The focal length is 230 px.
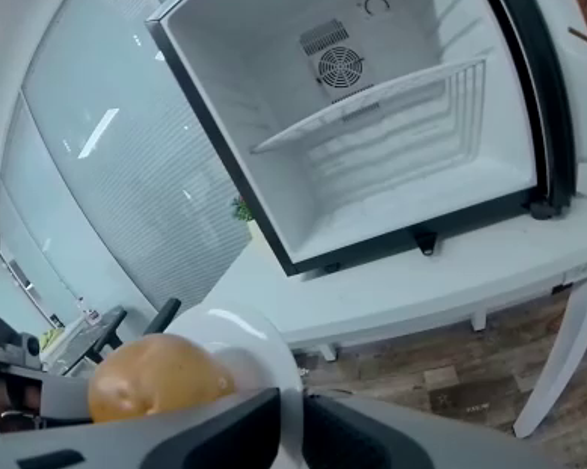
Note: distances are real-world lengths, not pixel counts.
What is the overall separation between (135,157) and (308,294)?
1.030m

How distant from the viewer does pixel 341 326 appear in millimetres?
260

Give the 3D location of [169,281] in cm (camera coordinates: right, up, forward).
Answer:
(-71.0, -25.0, 118.3)

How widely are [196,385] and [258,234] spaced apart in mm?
670

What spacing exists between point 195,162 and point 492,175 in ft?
3.021

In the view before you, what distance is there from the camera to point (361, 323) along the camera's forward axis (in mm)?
251

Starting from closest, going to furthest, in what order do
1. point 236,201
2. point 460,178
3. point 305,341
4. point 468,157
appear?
point 305,341
point 460,178
point 468,157
point 236,201

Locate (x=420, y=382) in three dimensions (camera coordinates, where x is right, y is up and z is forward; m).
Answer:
(0.532, -0.588, 0.739)

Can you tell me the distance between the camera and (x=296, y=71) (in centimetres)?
42.4

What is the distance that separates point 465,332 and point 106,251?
80.04 inches

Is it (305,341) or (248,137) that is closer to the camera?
(305,341)

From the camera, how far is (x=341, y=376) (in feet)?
3.084

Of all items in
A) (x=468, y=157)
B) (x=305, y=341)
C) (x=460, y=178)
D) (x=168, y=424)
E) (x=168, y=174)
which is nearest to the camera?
(x=168, y=424)

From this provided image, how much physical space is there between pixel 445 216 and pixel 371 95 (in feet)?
0.624

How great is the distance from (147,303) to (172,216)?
763 mm

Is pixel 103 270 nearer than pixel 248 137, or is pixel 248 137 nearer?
pixel 248 137

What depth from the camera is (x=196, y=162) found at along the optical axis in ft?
2.840

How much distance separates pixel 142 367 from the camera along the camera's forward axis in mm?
90

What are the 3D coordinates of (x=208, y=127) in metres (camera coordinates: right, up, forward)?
(-0.114, 0.150, 0.296)

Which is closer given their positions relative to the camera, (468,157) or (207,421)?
(207,421)

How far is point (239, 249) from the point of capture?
3.285ft

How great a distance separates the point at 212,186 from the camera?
89.8cm

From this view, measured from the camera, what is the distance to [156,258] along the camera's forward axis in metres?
1.133
